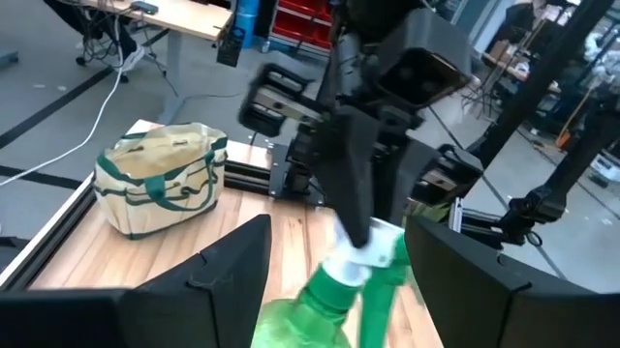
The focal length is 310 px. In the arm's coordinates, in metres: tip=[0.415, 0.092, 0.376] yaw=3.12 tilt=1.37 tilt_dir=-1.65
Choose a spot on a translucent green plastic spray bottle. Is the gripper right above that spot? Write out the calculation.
Translucent green plastic spray bottle: pixel (300, 322)
Going straight down, the gripper lands: below the image
Gap right in the image ≈ 0.010 m
Gap up in the image ≈ 0.031 m
Image right, in the arm's axes = (cos(yaw), sin(yaw)) = (cos(3.12), sin(3.12)) = (-1.000, 0.022)
Image up, in the arm's axes = (-sin(yaw), cos(yaw)) = (-0.022, -1.000)
Move = gap right * image right + gap up * image up = 0.010 * (-1.000, 0.022) + 0.031 * (-0.022, -1.000) = (-0.011, -0.031) m
Goal = tip + move = (0.415, 0.092) + (-0.011, -0.031) = (0.404, 0.061) m
Distance to move = sqrt((-0.011)^2 + (-0.031)^2) = 0.033 m
Lined up (within 0.02 m)? 0.033 >= 0.02, so no
